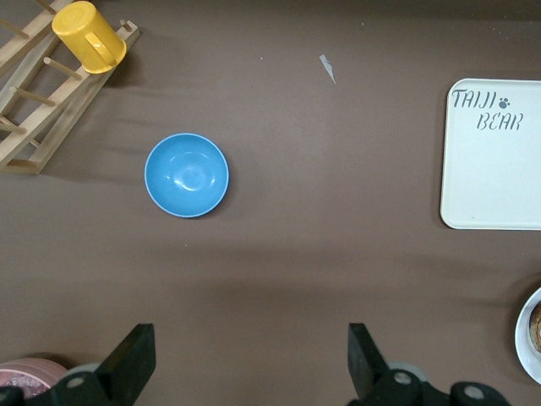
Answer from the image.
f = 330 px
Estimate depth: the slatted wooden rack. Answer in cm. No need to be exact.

About 52 centimetres.

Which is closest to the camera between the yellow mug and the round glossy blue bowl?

The yellow mug.

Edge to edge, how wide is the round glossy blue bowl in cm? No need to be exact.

About 13 centimetres.

